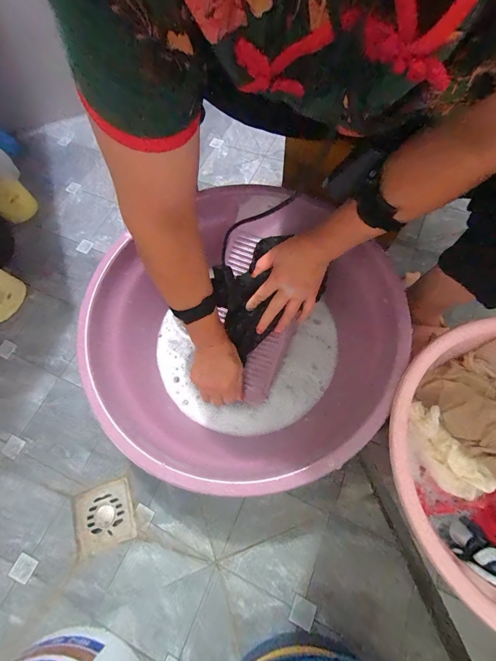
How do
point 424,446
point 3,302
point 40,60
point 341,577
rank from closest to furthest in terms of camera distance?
point 424,446, point 341,577, point 3,302, point 40,60

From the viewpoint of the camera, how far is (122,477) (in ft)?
1.714

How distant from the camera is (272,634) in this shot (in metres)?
0.427

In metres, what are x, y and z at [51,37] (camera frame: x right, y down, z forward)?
(-0.561, -0.838, 0.820)

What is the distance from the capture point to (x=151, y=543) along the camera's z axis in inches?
19.05

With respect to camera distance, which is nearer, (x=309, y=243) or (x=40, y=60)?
(x=309, y=243)

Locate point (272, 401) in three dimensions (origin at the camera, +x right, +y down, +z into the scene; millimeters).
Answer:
(44, 128, 516)

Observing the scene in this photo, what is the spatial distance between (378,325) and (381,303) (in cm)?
3.6

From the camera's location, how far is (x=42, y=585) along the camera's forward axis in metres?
0.466

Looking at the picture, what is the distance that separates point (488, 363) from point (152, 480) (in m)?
0.561

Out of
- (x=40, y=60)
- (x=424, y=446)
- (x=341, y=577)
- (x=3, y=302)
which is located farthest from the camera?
(x=40, y=60)

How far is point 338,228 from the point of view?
393 mm

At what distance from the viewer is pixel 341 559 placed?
45.3 centimetres

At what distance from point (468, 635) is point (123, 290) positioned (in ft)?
2.498

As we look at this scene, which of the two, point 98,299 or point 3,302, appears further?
point 3,302

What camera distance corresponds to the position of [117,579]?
1.531 ft

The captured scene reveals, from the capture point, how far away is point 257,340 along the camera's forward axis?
0.513 metres

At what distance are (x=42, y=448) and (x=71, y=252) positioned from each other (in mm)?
442

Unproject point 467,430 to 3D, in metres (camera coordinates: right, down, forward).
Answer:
(0.280, 0.128, 0.367)

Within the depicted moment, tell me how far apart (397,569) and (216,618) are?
0.941 feet

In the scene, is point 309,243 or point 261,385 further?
point 261,385

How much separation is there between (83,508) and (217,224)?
1.849 feet

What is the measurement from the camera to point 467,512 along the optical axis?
1.260 ft
